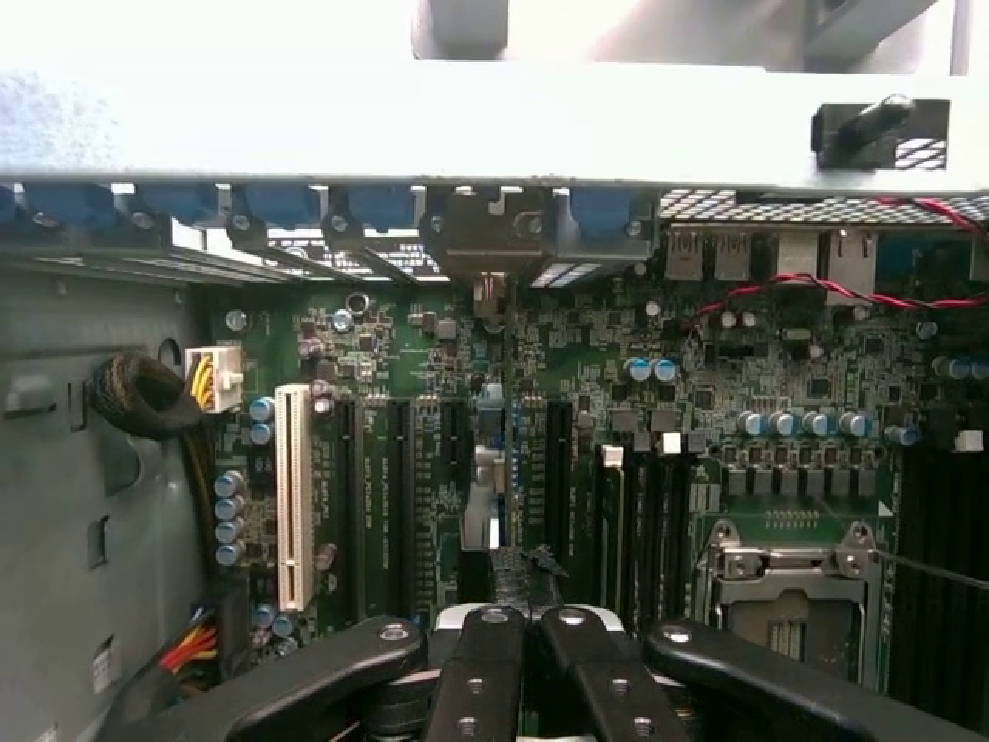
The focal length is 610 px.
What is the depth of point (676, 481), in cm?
23.8
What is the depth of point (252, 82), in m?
0.084
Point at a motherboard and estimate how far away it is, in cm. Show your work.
Pixel: (685, 449)
Edges: (217, 433), (899, 464)
Size in pixels = sqrt((899 - 217)^2 + (464 - 433)^2) = 683 px
True size ≈ 27.2 cm
Depth = focal length * true size / size in pixels = 610 * 27.2 / 683 = 24.3 cm
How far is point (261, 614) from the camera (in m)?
0.238
